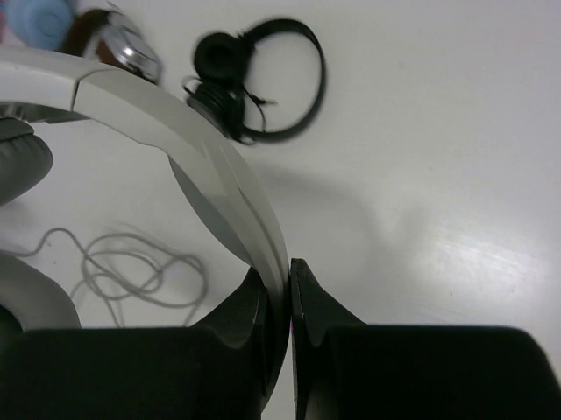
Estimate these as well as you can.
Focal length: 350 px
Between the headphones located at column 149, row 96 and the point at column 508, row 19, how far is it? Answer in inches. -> Roughly 16.1 inches.
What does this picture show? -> It shows a gripper's view of several headphones and a loose cable over a white surface.
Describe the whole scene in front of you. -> A large pale headset fills the left side of the view, close to the camera, with its band reaching between the dark gripper fingers. Below it is a white surface with a small black pair of headphones and a loosely coiled light cable. At the top left there are also blurry blue, brown and silvery items.
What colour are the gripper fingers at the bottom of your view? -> Black
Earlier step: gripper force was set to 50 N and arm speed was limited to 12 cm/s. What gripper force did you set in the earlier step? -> 50 N
